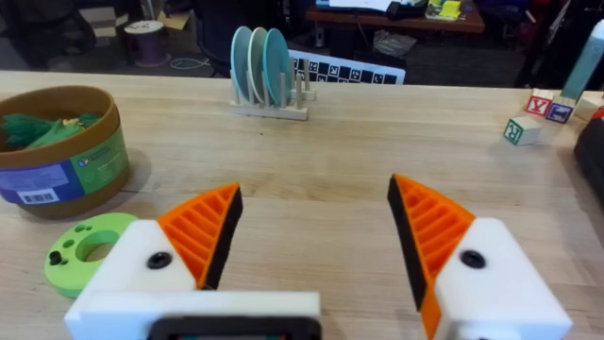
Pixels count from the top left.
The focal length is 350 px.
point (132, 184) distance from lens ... 424 millimeters
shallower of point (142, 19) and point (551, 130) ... point (551, 130)
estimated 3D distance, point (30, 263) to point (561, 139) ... 675 millimeters
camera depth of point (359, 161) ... 460 millimeters
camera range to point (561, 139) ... 504 millimeters
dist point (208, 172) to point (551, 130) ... 507 millimeters
